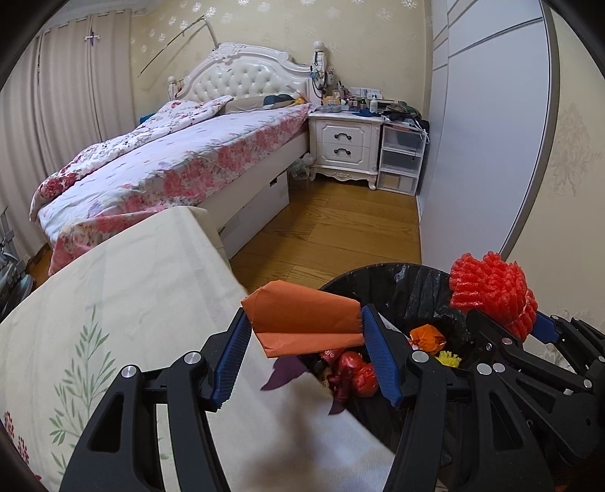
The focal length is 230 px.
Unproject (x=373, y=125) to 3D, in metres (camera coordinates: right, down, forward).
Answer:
(0.465, -0.897, 1.383)

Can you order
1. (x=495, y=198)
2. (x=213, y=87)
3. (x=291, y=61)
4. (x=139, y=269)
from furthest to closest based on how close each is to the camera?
(x=213, y=87) → (x=291, y=61) → (x=495, y=198) → (x=139, y=269)

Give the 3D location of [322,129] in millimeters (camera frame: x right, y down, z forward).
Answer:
(122, -908, 1514)

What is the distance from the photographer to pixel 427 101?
138.9 centimetres

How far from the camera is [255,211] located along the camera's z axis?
1.232m

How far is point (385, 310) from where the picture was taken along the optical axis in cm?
30.3

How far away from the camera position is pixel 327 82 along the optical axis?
156.1 cm

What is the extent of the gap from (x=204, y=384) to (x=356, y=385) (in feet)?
0.827

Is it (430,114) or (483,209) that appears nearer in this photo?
(483,209)

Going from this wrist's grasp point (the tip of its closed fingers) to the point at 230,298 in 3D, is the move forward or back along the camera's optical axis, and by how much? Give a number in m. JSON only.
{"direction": "forward", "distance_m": 0.059}

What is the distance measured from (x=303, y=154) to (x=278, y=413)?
173.1 centimetres

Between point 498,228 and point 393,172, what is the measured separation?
1.367 meters

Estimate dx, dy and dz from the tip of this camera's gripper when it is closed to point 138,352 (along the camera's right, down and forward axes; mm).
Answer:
(-140, 48, 14)

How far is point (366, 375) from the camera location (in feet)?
0.859

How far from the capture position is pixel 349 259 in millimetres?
1154

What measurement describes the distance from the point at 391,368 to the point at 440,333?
257 millimetres

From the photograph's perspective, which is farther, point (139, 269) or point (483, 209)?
point (483, 209)

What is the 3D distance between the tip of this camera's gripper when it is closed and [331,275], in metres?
0.953

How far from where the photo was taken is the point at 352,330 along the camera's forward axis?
0.108 m

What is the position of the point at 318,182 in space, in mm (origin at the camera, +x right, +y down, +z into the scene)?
(101, -580, 1803)

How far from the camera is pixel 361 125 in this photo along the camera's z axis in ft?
4.620

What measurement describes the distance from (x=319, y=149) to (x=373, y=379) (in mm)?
1664

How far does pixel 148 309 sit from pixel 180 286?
41 mm

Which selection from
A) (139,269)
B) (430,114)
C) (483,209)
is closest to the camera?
(139,269)

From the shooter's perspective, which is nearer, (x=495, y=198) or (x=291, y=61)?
(x=495, y=198)

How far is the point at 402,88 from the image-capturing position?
1438mm

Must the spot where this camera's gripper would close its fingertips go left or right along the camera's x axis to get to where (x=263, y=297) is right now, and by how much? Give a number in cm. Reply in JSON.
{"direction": "left", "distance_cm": 2.0}
